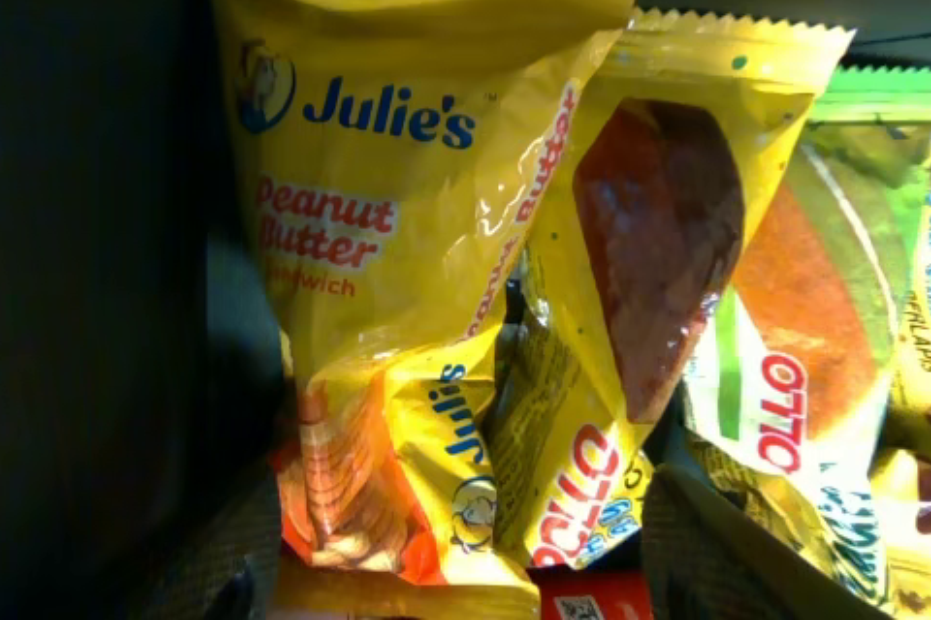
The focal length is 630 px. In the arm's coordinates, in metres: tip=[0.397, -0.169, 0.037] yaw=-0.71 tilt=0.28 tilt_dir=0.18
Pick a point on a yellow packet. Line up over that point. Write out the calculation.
Yellow packet: at (402, 90)
Going straight down, the gripper lands at: (444, 472)
Error right in the image ~ -0.006 m
Error up in the image ~ 0.059 m
Image right, in the arm's axes = (cos(yaw), sin(yaw)) = (cos(-0.71), sin(-0.71)) = (0.758, -0.652)
Image up, in the arm's axes = (-sin(yaw), cos(yaw)) = (0.652, 0.758)
Move = error right * image right + error up * image up = -0.006 * (0.758, -0.652) + 0.059 * (0.652, 0.758) = (0.034, 0.049) m
Target = tip + move = (0.397, -0.169) + (0.034, 0.049) = (0.431, -0.120) m
Length of the move = sqrt(0.034**2 + 0.049**2) = 0.060 m
Lined up before the move (within 0.02 m)? 0.060 >= 0.02, so no
